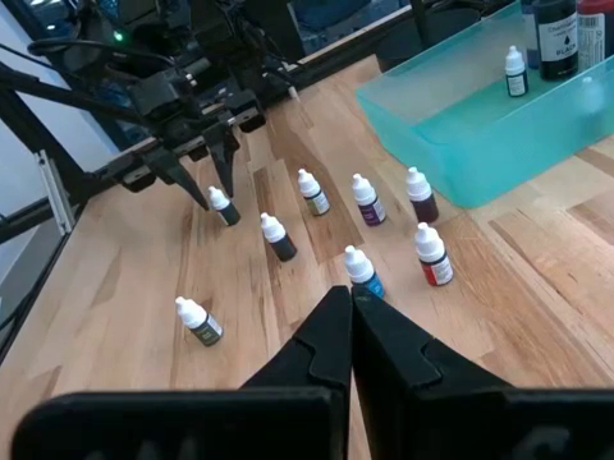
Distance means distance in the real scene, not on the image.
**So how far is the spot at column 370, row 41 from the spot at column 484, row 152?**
51.2 cm

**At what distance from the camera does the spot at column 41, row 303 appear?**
52.1 cm

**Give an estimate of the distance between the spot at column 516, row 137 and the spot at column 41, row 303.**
55.9 cm

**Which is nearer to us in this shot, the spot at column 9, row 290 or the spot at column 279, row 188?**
the spot at column 279, row 188

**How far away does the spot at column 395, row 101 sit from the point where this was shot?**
45.9 cm

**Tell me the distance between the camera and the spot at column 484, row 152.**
31.0 cm

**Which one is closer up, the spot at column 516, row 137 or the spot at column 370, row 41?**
the spot at column 516, row 137

